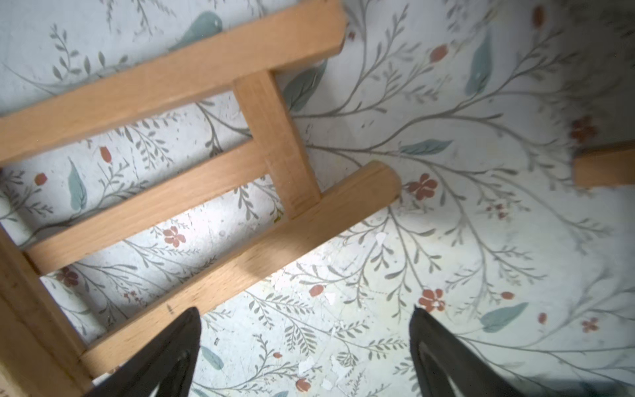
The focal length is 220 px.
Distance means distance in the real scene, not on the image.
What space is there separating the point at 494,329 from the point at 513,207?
8.3 cm

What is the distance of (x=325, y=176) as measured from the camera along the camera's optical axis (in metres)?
0.136

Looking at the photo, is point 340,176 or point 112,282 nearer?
point 340,176

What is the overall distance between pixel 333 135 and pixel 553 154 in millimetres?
129

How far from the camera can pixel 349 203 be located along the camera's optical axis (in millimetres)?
115

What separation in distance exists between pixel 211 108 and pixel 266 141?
1.83 inches

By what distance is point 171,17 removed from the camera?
0.393ft

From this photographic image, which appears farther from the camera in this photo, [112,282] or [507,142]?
[112,282]

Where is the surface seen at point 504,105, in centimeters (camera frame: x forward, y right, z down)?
(12.4, 11.0, -4.7)

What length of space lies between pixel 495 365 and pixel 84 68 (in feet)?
1.065

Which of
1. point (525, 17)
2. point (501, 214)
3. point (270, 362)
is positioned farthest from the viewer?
point (270, 362)

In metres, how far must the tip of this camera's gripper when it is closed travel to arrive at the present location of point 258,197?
0.074

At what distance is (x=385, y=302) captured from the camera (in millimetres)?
154

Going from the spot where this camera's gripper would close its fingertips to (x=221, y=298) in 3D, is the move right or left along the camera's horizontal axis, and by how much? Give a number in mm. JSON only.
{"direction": "left", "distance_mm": 53}

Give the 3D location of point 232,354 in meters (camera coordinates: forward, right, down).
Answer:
(0.169, -0.057, 0.113)

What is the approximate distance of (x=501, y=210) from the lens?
0.138 metres

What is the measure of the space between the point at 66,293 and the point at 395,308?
23.6 centimetres

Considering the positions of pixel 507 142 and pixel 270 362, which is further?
pixel 270 362

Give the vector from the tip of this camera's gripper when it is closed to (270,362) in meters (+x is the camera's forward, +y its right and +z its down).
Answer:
(0.074, -0.029, 0.068)

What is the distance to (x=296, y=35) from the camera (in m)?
0.099

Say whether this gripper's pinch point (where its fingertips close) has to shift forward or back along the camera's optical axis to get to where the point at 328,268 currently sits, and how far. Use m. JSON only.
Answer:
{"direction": "forward", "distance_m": 0.055}

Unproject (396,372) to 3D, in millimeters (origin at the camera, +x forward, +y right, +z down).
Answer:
(167, 67, 125)

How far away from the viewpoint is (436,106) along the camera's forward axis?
0.126 metres

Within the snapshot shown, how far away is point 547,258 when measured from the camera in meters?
0.144

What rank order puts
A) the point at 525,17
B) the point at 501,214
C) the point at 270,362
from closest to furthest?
the point at 525,17 < the point at 501,214 < the point at 270,362

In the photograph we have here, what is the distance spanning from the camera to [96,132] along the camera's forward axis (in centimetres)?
11.6

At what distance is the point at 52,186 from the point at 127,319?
98mm
